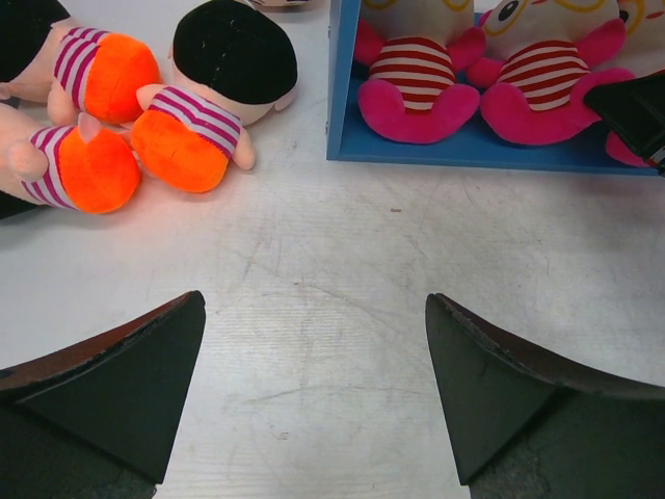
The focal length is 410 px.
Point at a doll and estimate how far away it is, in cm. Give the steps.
Position in the image: (65, 64)
Edges: (48, 107), (86, 27)
Size in pixels = sqrt((86 - 48)**2 + (107 - 27)**2) = 89 px
Actual size ~ 8.1 cm
Distance = focal length * actual size / size in pixels = 410 * 8.1 / 89 = 37.3 cm
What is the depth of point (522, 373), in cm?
7.7
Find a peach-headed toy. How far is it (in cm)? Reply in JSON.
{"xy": [536, 77], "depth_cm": 37.2}
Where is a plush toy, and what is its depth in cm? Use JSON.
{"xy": [414, 44], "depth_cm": 36.8}
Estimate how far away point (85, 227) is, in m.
0.384
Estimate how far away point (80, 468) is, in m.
0.077
